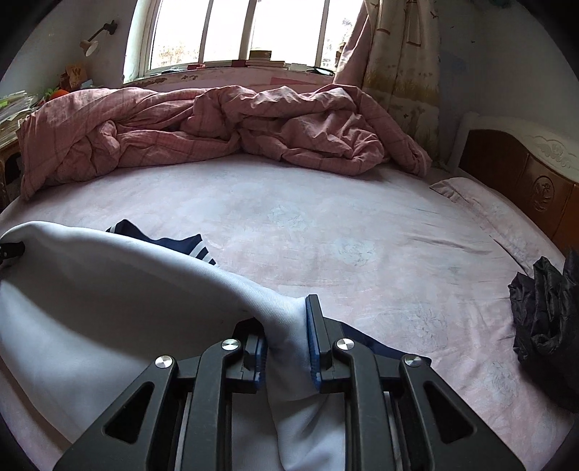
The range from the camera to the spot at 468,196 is 560 mm.
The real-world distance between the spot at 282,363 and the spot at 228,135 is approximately 662 mm.
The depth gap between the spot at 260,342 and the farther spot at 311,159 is 486 mm.
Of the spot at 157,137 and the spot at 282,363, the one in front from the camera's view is the spot at 282,363.
